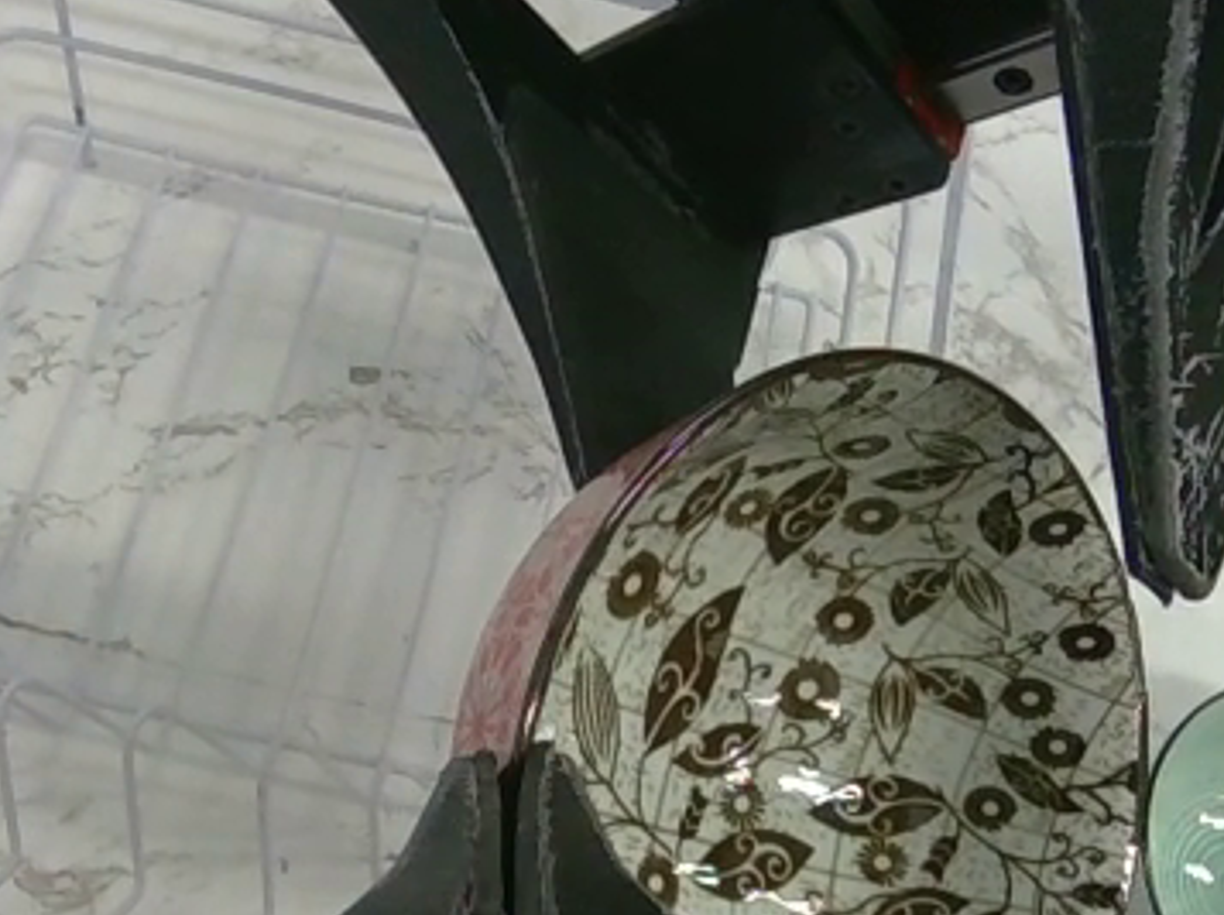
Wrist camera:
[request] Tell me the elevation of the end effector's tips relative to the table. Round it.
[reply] 25 cm.
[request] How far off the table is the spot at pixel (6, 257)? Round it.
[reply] 0 cm.
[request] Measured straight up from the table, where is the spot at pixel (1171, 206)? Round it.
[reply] 29 cm.
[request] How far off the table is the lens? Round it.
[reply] 40 cm.
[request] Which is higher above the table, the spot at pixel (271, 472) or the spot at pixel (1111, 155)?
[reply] The spot at pixel (1111, 155).
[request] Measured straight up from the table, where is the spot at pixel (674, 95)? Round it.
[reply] 22 cm.
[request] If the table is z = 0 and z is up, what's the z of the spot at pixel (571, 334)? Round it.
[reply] 21 cm.
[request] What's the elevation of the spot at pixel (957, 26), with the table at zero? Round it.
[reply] 25 cm.
